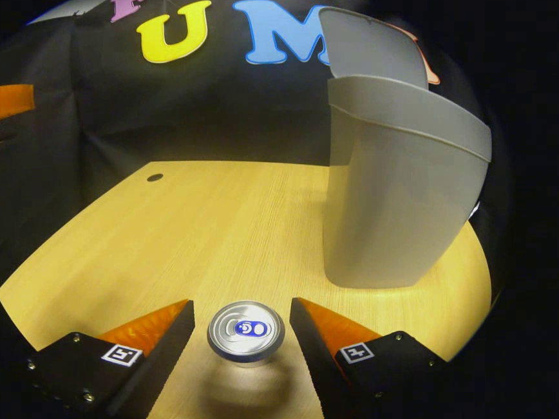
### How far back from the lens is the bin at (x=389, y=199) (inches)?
7.2 inches.

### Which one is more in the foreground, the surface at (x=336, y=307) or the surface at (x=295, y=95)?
The surface at (x=336, y=307).

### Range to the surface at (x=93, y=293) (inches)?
8.2 inches.

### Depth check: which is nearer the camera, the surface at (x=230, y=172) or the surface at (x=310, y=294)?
The surface at (x=310, y=294).

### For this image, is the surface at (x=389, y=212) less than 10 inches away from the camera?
Yes.

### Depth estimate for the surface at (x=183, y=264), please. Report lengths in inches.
11.4 inches.

